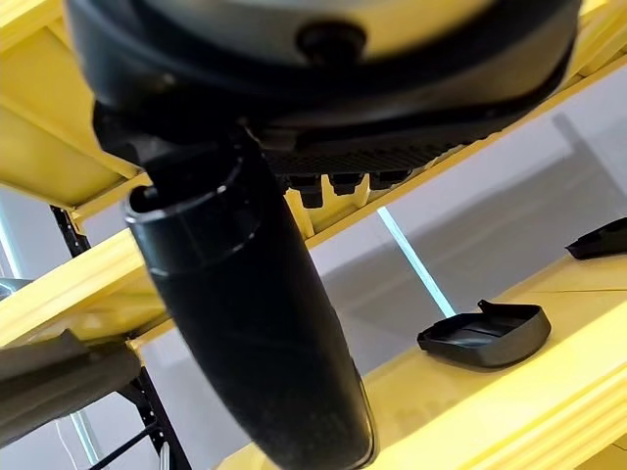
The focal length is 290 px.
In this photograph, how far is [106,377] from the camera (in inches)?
22.05

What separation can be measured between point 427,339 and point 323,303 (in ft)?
1.911

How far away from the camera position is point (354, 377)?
8.3 centimetres

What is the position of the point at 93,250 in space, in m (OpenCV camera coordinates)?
(-0.252, 0.005, 0.340)

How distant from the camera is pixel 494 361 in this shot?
40.7 centimetres

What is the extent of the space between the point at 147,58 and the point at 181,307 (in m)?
0.046

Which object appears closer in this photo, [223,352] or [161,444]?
[223,352]

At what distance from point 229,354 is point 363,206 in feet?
1.962

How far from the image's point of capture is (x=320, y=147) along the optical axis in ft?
0.208

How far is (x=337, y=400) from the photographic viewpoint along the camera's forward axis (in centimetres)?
7.7

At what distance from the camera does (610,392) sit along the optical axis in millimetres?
289

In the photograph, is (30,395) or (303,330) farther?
(30,395)

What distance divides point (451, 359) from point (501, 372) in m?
0.117

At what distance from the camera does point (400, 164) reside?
7.5 centimetres

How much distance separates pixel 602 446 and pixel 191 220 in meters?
0.432

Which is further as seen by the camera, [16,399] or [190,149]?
[16,399]

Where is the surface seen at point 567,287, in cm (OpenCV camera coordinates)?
(48.1, 7.8, 55.8)

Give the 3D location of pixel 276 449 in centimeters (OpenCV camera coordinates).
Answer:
(-0.9, 5.3, 7.6)

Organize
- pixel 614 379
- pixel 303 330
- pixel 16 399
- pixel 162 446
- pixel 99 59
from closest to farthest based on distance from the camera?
pixel 99 59 < pixel 303 330 < pixel 614 379 < pixel 16 399 < pixel 162 446

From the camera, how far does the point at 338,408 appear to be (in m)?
0.077

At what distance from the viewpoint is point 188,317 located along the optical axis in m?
0.064

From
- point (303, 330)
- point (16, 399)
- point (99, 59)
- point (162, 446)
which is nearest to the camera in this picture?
point (99, 59)

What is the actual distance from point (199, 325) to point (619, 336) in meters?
0.481
